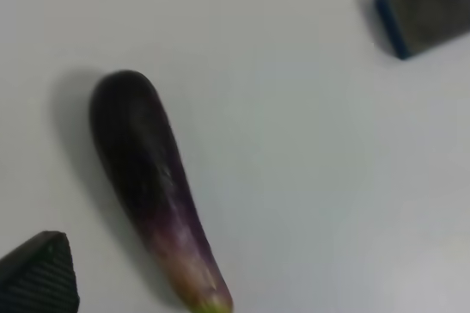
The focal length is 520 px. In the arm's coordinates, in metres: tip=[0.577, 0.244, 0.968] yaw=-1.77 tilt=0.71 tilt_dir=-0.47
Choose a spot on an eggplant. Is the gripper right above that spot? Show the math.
Eggplant: pixel (154, 189)
Spot straight below the gripper: (202, 276)
Gap right in the image ≈ -0.028 m
Gap up in the image ≈ 0.046 m
Image right, in the arm's axes = (cos(yaw), sin(yaw)) = (cos(-1.77), sin(-1.77)) = (-0.198, -0.980)
Image up, in the arm's axes = (-sin(yaw), cos(yaw)) = (0.980, -0.198)
Move = gap right · image right + gap up · image up = -0.028 · (-0.198, -0.980) + 0.046 · (0.980, -0.198) = (0.051, 0.018) m
New position = tip + move = (0.577, 0.244) + (0.051, 0.018) = (0.628, 0.262) m
Distance to move = √(0.051² + 0.018²) = 0.054 m
Lined up (within 0.02 m)? 0.054 ≥ 0.02, so no
